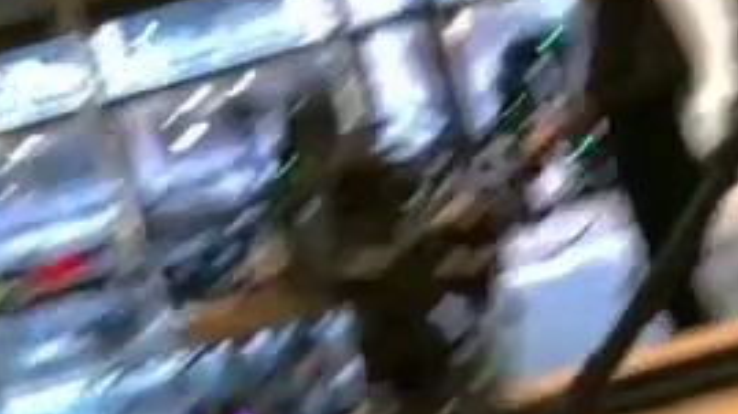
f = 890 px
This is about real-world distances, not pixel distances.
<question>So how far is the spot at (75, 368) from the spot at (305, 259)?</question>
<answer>3.72 meters</answer>
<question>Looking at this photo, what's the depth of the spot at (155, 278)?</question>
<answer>3.95 meters</answer>
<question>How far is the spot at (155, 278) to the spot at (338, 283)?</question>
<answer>3.47 meters</answer>
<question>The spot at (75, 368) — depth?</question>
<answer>4.03 meters</answer>
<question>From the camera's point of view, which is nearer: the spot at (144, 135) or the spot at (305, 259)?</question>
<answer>the spot at (305, 259)</answer>
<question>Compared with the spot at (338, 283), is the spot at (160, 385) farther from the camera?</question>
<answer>yes</answer>
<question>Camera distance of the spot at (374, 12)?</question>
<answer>3.76 meters</answer>
